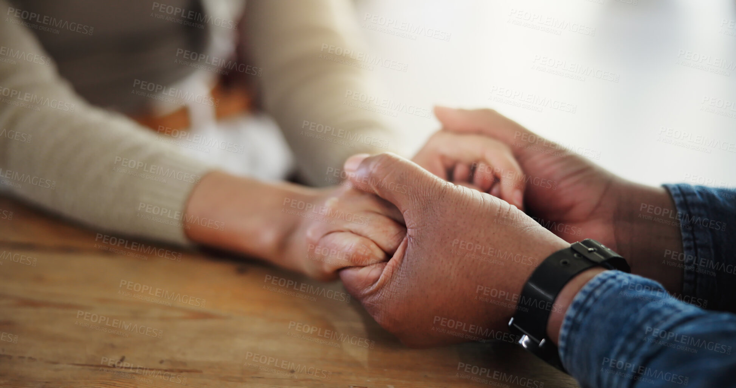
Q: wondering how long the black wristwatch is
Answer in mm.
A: 68
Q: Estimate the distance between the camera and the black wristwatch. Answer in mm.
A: 274
